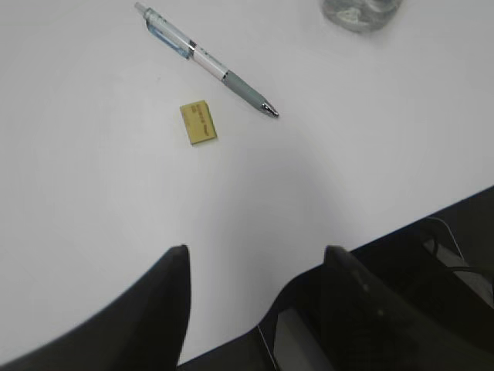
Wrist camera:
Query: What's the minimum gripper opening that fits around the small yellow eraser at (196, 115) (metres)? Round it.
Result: approx. 0.02 metres
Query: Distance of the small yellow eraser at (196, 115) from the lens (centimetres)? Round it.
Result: approx. 31 centimetres
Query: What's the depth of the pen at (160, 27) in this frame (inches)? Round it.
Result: approx. 12 inches
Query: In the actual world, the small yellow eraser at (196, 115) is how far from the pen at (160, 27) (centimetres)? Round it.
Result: approx. 8 centimetres
